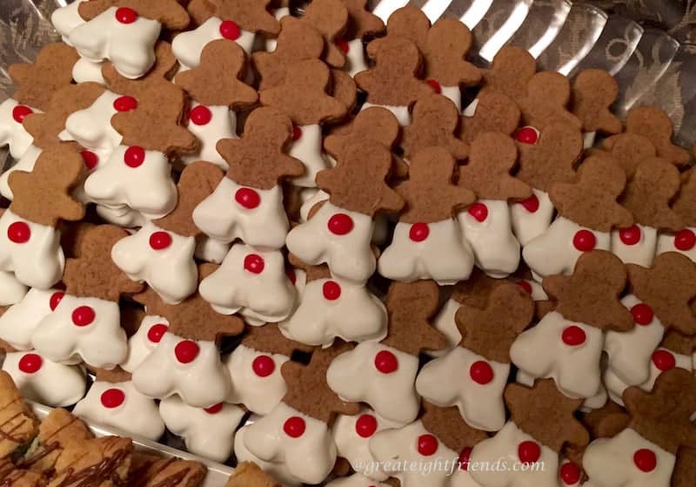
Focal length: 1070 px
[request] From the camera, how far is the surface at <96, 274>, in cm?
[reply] about 50.1 cm
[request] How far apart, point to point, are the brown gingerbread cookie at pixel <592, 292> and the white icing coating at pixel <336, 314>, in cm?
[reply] about 11.1 cm
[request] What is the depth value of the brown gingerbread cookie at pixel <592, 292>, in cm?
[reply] about 45.9 cm
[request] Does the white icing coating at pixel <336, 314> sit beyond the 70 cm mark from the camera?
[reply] no
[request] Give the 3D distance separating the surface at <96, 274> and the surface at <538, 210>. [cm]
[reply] about 20.7 cm
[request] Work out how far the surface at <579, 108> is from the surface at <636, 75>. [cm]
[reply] about 5.0 cm
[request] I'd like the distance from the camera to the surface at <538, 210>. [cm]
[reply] about 48.1 cm
